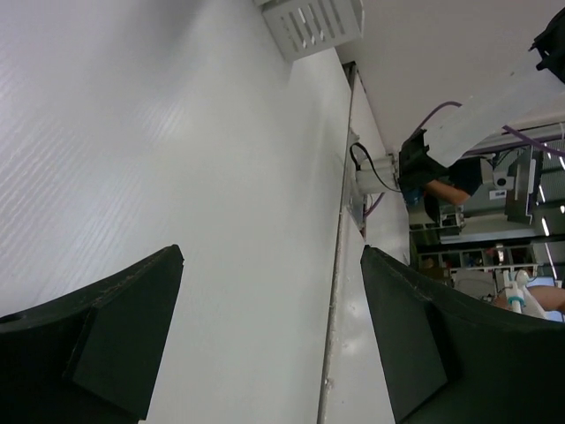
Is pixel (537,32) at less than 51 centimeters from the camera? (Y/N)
N

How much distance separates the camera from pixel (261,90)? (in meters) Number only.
0.401

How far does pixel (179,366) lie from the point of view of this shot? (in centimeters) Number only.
23.9

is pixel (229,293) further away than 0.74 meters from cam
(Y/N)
N

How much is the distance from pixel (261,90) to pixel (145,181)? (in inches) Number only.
8.5

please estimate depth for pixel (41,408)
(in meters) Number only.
0.068

